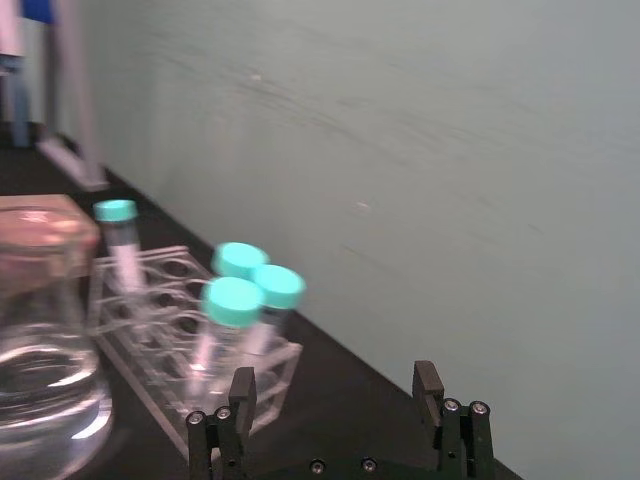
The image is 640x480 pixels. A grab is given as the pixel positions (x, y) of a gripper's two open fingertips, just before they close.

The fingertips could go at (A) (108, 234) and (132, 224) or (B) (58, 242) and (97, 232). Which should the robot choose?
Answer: A

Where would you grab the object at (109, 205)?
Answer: [[94, 220], [144, 242]]

